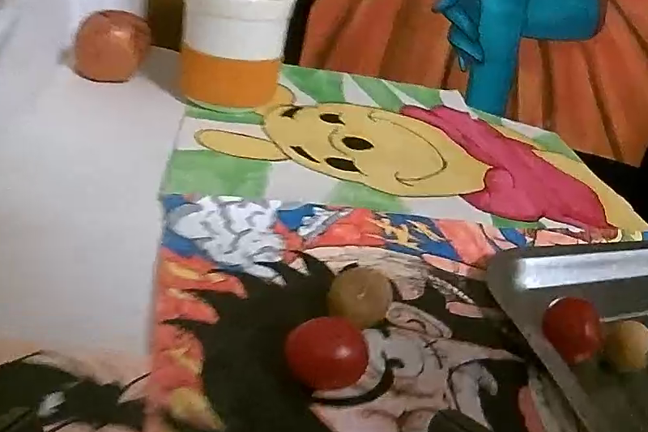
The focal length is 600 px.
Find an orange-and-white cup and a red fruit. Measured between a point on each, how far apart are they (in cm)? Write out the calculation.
Orange-and-white cup: at (236, 8), depth: about 40.2 cm
Red fruit: at (326, 352), depth: about 21.8 cm
Gap across the image: about 21.8 cm
Depth gap = 40.2 - 21.8 = 18.4 cm
Distance = sqrt(gap across the image^2 + depth gap^2) = sqrt(21.8^2 + 18.4^2) = 28.5 cm
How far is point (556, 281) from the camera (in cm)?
31.0
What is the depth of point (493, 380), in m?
0.25
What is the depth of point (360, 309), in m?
0.25
